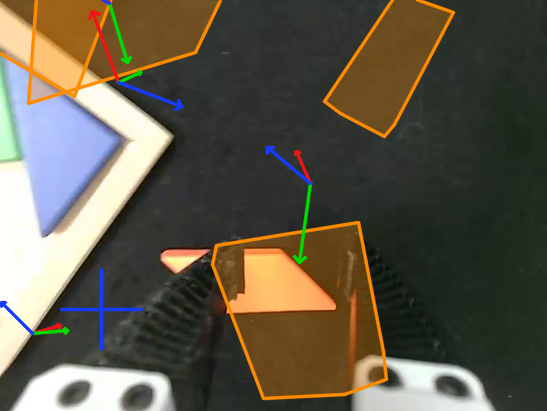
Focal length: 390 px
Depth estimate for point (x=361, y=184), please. That's 161 millimeters.
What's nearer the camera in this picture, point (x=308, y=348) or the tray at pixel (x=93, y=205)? The tray at pixel (x=93, y=205) is closer to the camera.
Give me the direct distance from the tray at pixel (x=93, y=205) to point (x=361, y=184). Around 107 millimeters.
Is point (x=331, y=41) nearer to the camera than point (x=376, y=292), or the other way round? It looks like point (x=376, y=292) is nearer.
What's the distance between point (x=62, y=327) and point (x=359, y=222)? I'd say 130 millimeters.
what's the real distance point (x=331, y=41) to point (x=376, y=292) Looks like 96 millimeters.
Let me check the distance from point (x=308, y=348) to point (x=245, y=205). Looks like 72 millimeters.
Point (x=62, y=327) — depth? Looks like 160 millimeters.
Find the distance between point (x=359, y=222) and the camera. Roughly 164 millimeters from the viewpoint.
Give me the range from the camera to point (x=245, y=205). The camera is 157 millimeters from point (x=245, y=205).
